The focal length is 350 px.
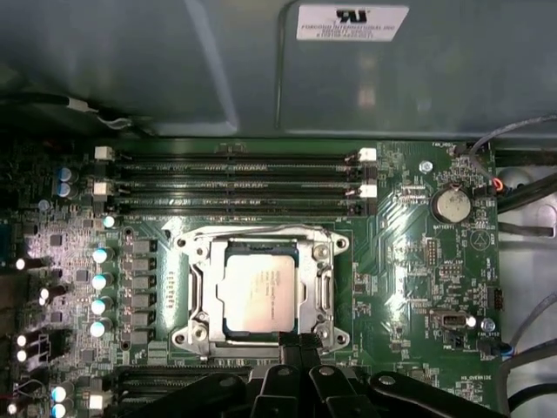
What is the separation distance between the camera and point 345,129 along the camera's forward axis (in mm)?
198

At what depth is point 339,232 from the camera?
206 millimetres

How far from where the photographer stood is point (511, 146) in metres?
0.225

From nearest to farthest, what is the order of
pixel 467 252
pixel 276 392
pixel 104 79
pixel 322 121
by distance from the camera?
pixel 276 392
pixel 104 79
pixel 322 121
pixel 467 252

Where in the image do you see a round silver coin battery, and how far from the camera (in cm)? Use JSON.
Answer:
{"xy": [451, 205], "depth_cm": 20.1}

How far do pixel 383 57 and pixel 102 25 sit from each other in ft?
0.301

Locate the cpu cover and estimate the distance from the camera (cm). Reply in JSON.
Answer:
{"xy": [324, 287], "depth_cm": 19.7}

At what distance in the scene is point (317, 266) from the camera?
19.8 centimetres

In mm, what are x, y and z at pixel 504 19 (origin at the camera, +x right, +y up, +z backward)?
(64, 55, -97)

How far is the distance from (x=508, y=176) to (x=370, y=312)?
13.0 cm

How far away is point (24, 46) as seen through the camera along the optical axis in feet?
0.390

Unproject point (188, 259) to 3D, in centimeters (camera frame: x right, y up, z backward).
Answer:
(-5.3, -2.7, -20.2)

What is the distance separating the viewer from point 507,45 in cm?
11.0

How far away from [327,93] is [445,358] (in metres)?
0.166

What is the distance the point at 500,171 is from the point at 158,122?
0.725ft

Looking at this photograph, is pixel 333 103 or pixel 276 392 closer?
pixel 276 392

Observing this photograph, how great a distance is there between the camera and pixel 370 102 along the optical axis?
0.520ft

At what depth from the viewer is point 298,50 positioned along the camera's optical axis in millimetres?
114

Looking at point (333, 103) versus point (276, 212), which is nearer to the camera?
point (333, 103)
